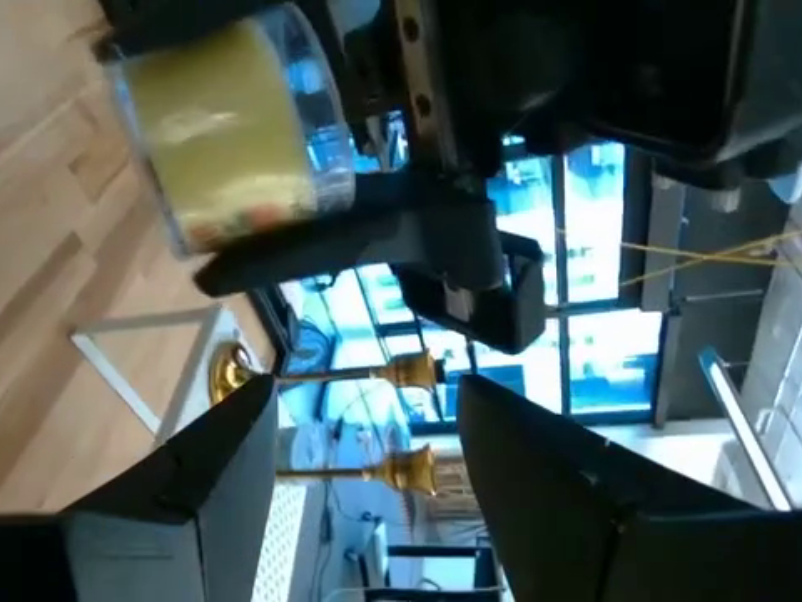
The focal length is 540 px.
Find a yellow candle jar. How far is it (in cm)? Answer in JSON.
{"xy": [228, 102], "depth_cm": 11.2}
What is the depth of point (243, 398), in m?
0.092
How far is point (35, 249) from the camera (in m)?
0.459
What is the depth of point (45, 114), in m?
0.487
